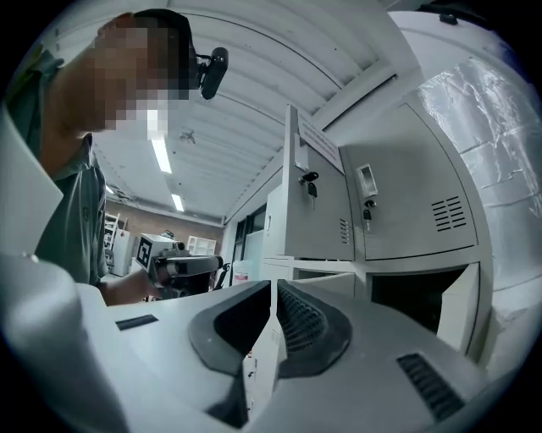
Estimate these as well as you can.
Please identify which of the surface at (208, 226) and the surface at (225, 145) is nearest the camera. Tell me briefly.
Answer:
The surface at (225, 145), I think.
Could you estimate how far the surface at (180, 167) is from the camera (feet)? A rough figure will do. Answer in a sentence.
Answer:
It's roughly 7 feet from the lens.
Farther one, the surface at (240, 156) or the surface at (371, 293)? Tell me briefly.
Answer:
The surface at (240, 156), I'd say.
